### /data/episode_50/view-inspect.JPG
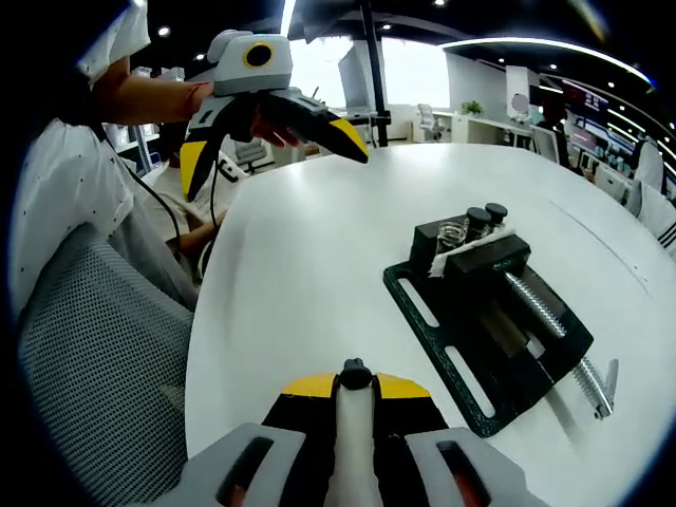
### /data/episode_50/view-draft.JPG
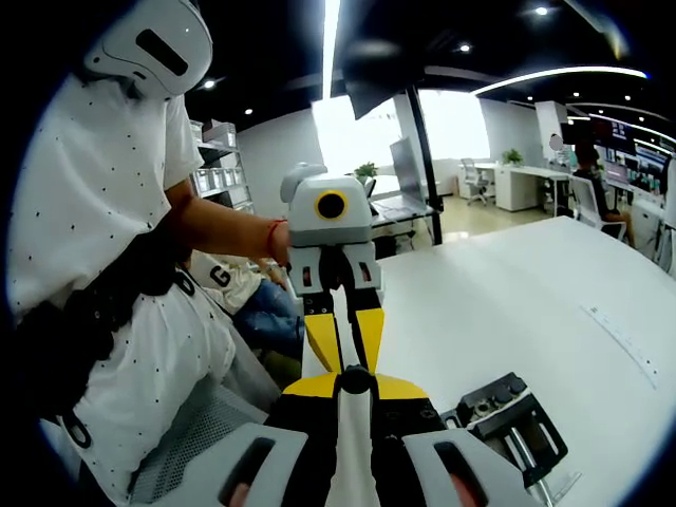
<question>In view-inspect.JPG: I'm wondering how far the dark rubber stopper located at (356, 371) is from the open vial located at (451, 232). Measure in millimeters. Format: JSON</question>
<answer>{"result_mm": 110}</answer>
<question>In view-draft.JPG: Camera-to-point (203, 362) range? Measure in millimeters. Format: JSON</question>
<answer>{"result_mm": 188}</answer>
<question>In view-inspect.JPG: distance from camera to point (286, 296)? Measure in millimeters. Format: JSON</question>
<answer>{"result_mm": 187}</answer>
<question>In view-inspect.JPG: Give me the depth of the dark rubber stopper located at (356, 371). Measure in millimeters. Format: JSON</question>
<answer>{"result_mm": 118}</answer>
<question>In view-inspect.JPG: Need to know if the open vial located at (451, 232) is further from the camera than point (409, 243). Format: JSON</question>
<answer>{"result": false}</answer>
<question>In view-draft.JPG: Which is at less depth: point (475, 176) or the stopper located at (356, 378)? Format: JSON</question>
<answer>{"result": "stopper located at (356, 378)"}</answer>
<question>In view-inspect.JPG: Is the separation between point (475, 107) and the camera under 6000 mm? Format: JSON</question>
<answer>{"result": true}</answer>
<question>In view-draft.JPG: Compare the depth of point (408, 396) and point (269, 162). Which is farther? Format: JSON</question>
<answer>{"result": "point (269, 162)"}</answer>
